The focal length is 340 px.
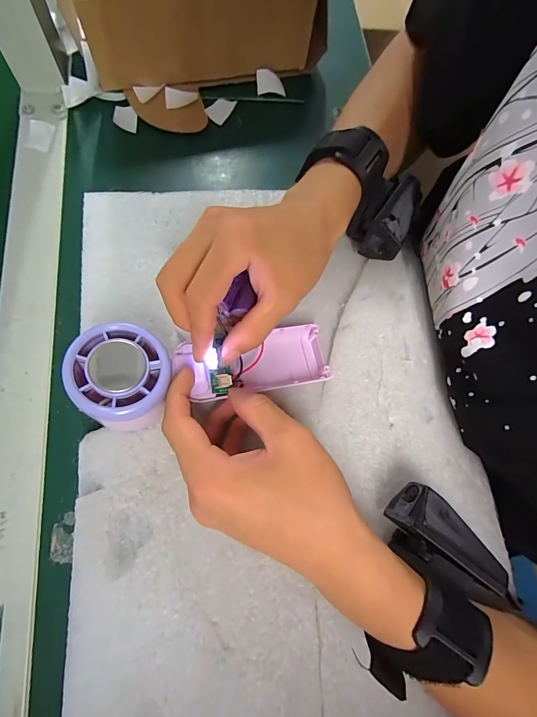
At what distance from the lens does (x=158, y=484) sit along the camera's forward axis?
0.711 ft

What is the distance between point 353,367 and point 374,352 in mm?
19

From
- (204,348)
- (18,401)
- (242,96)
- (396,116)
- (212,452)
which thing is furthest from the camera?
(242,96)

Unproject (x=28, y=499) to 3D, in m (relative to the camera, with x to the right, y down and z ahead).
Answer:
(-0.158, 0.093, 0.212)

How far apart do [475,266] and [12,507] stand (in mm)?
327

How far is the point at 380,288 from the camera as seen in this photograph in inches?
10.81

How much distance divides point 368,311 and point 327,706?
0.821 feet

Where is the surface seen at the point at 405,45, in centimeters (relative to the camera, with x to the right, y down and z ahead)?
(10.6, -24.3, 28.5)

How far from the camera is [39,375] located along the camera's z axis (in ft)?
0.79

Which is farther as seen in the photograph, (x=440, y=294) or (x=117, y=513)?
(x=440, y=294)

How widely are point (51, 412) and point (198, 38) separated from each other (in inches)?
13.14

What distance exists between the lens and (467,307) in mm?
218

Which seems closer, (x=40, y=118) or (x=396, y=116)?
(x=396, y=116)

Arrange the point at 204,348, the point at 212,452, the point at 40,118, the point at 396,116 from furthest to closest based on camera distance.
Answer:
the point at 40,118, the point at 396,116, the point at 204,348, the point at 212,452

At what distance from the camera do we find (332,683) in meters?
0.19

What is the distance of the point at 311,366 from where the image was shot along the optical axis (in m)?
0.25

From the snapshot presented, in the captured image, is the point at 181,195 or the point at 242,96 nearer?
the point at 181,195

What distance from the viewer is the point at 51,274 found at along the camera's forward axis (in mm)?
263

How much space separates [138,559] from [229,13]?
0.42 meters

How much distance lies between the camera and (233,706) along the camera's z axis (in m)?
0.18

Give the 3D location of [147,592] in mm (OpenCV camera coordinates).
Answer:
(-73, 141, 195)

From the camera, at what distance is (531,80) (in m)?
0.18

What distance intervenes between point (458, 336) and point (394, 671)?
0.19 meters
